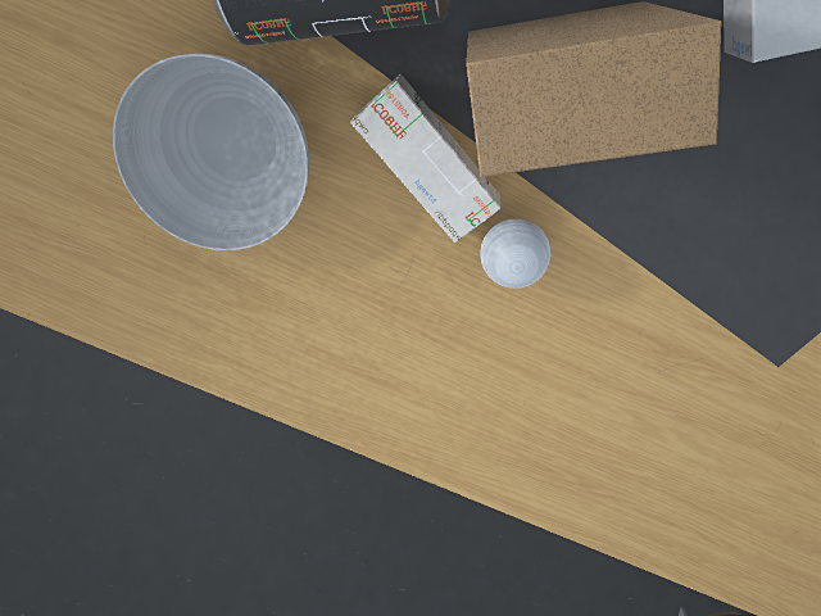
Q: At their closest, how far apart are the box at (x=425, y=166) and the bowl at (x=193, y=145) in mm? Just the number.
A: 26
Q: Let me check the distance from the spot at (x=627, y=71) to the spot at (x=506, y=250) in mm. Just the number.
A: 150
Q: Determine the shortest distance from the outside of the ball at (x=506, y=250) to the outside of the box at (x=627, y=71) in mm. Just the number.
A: 62
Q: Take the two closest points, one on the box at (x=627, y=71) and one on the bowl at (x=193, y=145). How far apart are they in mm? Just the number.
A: 94
